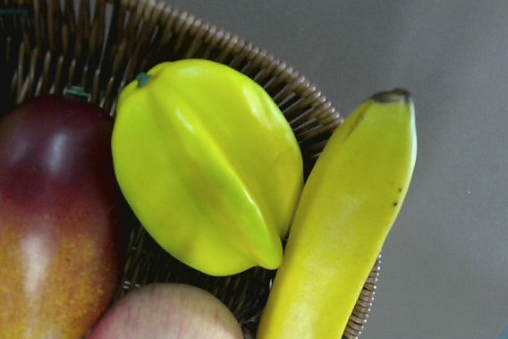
Q: Before I do anything, I need to know how wide the yellow-green starfruit is.
A: 7.6 centimetres.
Q: Which of the basket and the yellow-green starfruit is at the greater distance from the camera?
A: The basket.
Q: What distance separates the banana from the camera?
A: 14.9 centimetres.
